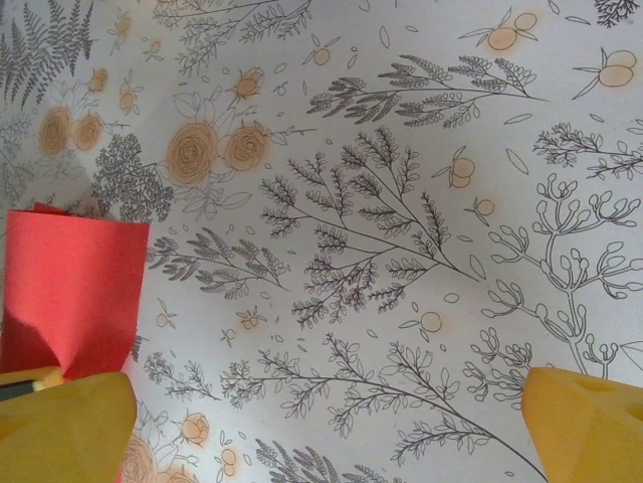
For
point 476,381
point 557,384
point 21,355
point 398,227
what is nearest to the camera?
point 557,384

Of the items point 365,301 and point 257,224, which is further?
point 257,224

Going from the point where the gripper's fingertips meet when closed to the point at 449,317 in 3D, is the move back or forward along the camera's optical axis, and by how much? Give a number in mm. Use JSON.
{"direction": "forward", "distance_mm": 77}

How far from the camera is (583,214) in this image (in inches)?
6.04

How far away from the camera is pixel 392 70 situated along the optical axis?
0.194 metres

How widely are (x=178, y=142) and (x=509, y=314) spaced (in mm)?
213

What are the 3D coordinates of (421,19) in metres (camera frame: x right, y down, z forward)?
(0.048, -0.108, 0.191)

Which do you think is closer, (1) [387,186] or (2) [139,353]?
(1) [387,186]

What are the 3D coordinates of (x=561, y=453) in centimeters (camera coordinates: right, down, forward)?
(4.9, 4.4, 8.0)

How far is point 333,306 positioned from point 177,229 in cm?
11.3

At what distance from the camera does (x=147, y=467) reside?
23.1 cm

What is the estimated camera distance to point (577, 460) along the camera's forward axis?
7.5 cm

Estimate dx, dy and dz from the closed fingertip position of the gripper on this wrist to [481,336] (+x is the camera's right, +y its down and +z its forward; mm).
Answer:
(65, 4, 71)

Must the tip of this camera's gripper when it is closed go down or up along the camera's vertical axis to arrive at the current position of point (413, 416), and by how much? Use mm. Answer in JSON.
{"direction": "down", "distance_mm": 41}

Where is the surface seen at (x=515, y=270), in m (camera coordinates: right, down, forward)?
(0.079, 0.012, 0.161)

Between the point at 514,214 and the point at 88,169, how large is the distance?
0.926 ft

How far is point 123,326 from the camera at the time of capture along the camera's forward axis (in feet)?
0.800

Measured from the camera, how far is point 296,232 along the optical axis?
0.676ft

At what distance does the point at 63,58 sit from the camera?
313 millimetres

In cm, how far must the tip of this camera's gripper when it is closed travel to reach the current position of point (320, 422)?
10.9

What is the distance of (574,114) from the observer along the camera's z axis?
159 mm

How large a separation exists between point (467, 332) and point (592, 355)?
0.045 meters

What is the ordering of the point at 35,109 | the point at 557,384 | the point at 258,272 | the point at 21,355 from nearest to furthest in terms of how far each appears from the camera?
the point at 557,384 < the point at 258,272 < the point at 21,355 < the point at 35,109

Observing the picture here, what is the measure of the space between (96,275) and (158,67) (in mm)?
144

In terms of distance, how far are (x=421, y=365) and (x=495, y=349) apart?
0.032 m

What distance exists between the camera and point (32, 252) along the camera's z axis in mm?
228

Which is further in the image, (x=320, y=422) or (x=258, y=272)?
(x=258, y=272)
